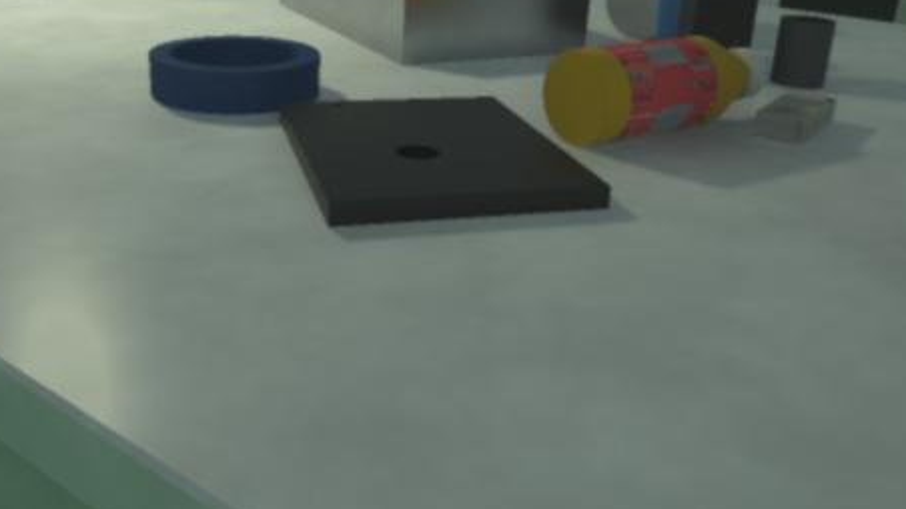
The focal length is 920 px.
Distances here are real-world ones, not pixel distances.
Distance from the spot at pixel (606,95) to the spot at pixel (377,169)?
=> 5.0 inches
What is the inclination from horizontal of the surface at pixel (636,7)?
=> 90 deg
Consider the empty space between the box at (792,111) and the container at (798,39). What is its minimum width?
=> 2.9 inches
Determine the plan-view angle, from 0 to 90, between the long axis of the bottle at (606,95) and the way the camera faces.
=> 53 deg
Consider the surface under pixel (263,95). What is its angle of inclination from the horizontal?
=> 90 deg
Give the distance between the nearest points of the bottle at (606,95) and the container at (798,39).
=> 3.6 inches
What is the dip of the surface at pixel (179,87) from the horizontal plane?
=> 90 deg
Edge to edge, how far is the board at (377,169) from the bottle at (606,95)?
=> 0.6 inches
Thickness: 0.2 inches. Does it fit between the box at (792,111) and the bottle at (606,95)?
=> yes
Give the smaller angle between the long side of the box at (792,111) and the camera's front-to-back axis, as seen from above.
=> 33 deg
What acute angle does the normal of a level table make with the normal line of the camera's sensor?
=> 65 deg
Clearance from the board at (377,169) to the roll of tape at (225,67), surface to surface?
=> 0.7 inches
